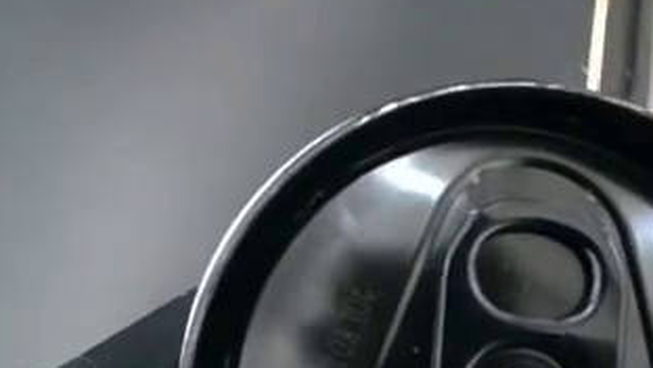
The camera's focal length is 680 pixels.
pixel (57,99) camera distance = 19.8 cm
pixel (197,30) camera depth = 20.4 cm
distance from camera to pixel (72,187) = 19.4 cm
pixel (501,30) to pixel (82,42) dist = 12.6 cm
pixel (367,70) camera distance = 20.6 cm
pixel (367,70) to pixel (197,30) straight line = 5.2 cm
